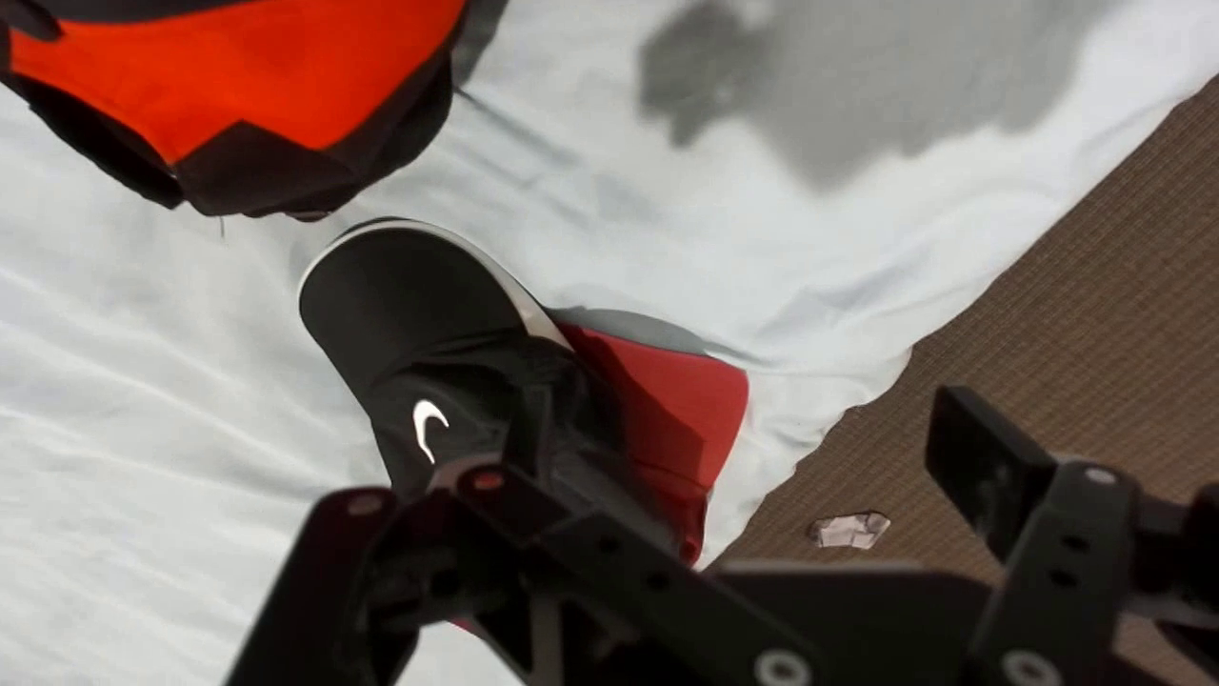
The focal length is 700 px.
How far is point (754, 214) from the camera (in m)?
0.329
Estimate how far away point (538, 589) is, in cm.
9.5
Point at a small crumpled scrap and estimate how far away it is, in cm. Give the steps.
Position in the image: (850, 531)
Opposite edges: (810, 539), (888, 526)
Size in pixels = √((888 - 810)² + (539 - 526)²) = 79 px
Actual size ≈ 17.1 cm
Distance = focal length × actual size / size in pixels = 700 × 17.1 / 79 = 151.5 cm
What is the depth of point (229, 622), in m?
0.538
